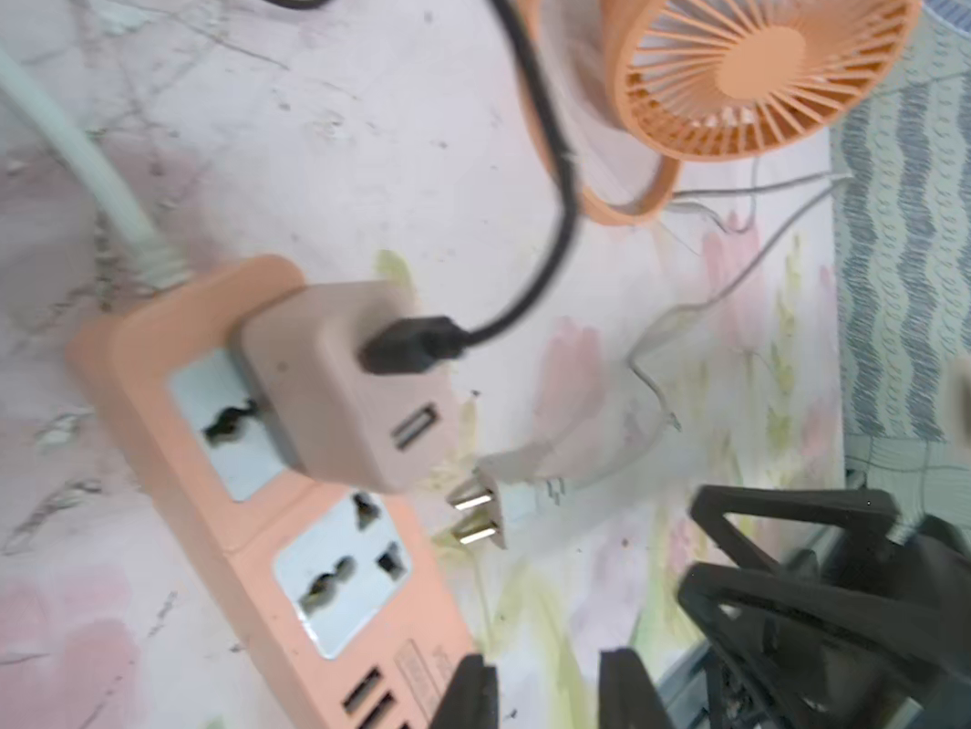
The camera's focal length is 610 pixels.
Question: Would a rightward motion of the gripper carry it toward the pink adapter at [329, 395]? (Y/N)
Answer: N

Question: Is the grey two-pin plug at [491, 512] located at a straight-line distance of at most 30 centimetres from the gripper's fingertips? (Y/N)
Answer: Y

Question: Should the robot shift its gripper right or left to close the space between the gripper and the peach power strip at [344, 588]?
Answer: left

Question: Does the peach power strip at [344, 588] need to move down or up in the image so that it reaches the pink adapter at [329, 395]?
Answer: up

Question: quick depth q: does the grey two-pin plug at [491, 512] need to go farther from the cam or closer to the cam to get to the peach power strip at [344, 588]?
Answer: closer

